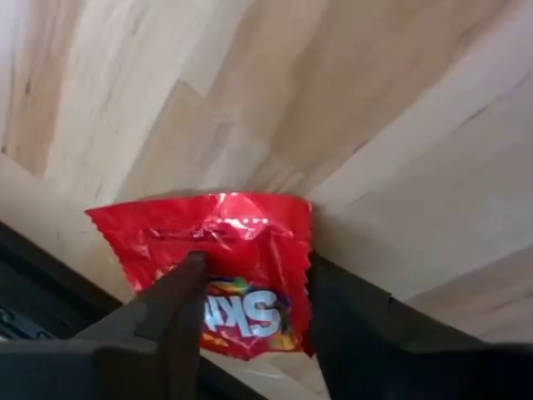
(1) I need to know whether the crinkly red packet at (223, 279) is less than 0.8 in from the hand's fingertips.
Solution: yes
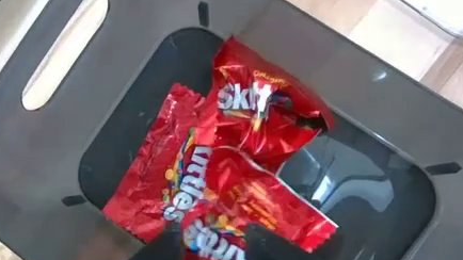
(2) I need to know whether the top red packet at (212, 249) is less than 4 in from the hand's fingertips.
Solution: yes
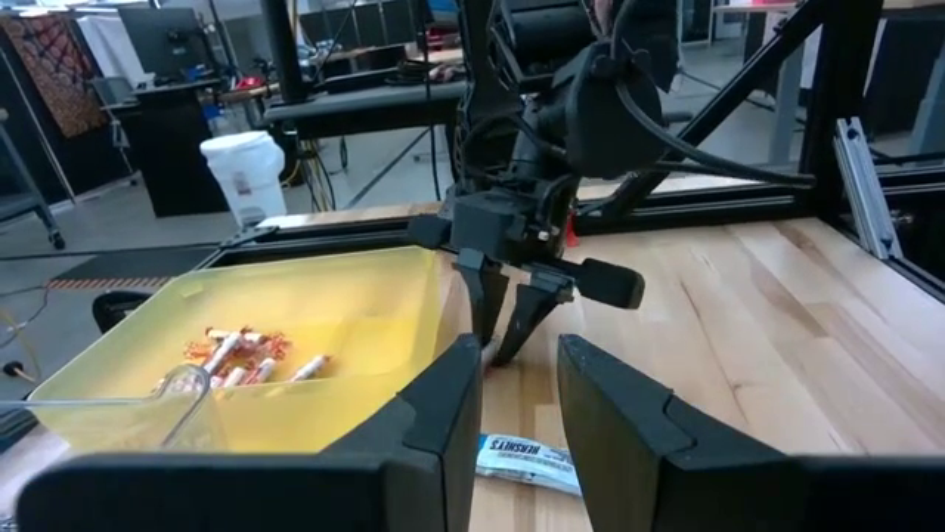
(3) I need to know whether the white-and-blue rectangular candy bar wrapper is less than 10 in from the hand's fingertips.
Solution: yes
